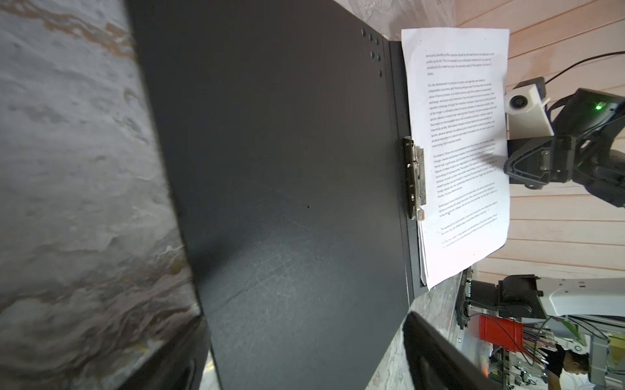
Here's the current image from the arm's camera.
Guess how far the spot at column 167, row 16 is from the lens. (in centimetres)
roughly 8.8 cm
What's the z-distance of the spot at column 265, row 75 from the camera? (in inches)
roughly 4.8 in
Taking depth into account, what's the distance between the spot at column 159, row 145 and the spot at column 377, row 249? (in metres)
roughly 0.196 m
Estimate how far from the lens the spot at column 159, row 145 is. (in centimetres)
roughly 8.5 cm
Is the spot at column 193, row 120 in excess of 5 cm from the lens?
yep
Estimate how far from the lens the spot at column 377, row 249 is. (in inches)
roughly 8.6 in
